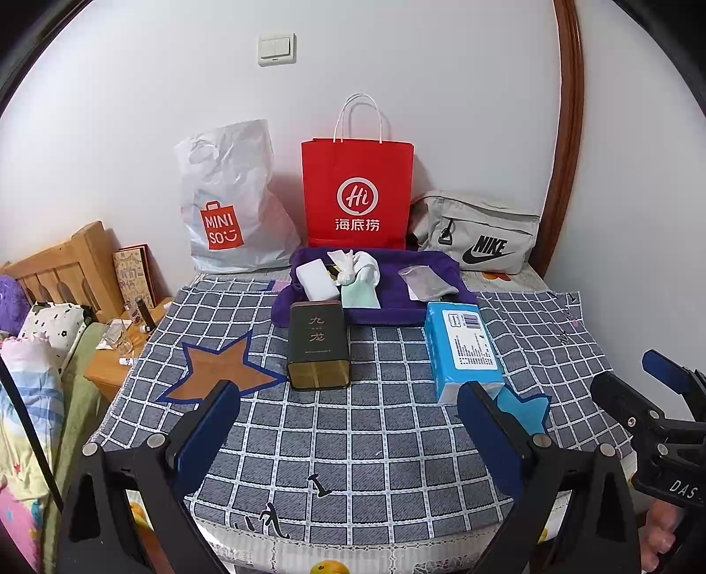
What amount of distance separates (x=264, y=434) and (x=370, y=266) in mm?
326

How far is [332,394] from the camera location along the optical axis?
1.159ft

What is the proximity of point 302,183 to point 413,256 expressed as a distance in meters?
0.327

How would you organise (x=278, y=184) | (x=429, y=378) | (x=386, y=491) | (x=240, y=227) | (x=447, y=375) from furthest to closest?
(x=278, y=184), (x=240, y=227), (x=429, y=378), (x=447, y=375), (x=386, y=491)

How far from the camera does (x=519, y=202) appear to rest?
64.7 cm

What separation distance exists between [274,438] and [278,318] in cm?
20.4

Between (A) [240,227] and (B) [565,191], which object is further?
(B) [565,191]

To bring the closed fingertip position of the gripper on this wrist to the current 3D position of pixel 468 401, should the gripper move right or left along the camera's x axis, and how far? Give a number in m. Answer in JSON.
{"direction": "right", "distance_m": 0.050}

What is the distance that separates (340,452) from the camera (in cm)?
28.7

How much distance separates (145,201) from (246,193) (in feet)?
1.512

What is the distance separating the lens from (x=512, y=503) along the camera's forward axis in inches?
8.43

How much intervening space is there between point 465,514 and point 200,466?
0.292 meters

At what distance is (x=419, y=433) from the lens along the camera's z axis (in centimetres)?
30.5

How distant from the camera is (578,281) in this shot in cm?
57.8

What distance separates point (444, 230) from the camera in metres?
0.581

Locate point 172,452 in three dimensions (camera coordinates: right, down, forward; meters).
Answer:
(-0.053, 0.044, 0.061)

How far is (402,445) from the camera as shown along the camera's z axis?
0.294 meters

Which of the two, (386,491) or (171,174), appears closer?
(386,491)

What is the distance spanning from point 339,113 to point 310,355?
54.5 cm

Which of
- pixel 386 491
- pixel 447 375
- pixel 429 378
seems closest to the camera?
pixel 386 491

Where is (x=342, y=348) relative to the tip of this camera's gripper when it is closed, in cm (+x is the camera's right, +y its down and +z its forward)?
(-0.7, 1.7, 20.8)

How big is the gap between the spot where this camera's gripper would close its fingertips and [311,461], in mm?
208

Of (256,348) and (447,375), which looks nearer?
(447,375)

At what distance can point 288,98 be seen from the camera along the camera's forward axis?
0.484 metres

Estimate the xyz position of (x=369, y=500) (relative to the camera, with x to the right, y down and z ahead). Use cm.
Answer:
(2.2, 21.0, 24.1)

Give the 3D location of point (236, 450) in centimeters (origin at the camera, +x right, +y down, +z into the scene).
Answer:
(-13.7, 17.4, 27.7)

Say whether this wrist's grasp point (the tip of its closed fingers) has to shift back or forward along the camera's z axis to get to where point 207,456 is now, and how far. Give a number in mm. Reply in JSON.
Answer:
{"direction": "back", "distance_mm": 55}
